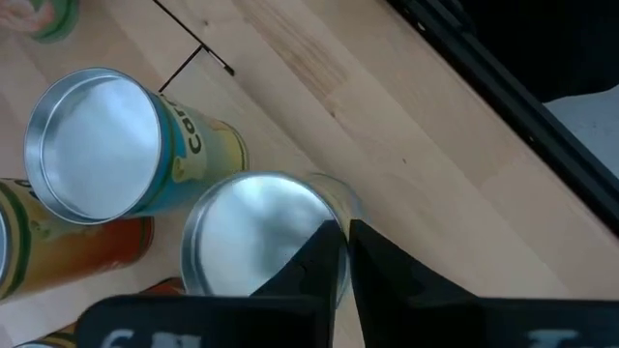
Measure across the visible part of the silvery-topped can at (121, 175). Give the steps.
Actual span ≈ 6.2 cm
Edges: (99, 222), (161, 94)
Span in pixels = sqrt((161 - 99)^2 + (222 - 94)^2) = 142 px
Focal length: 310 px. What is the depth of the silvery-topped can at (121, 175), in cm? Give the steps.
Depth = focal length * actual span / span in pixels = 310 * 6.2 / 142 = 13.5 cm
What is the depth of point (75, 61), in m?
0.31
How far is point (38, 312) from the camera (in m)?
0.30
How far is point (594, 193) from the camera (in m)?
0.22
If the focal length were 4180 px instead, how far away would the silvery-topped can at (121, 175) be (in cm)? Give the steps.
Depth = focal length * actual span / span in pixels = 4180 * 6.2 / 142 = 182.5 cm
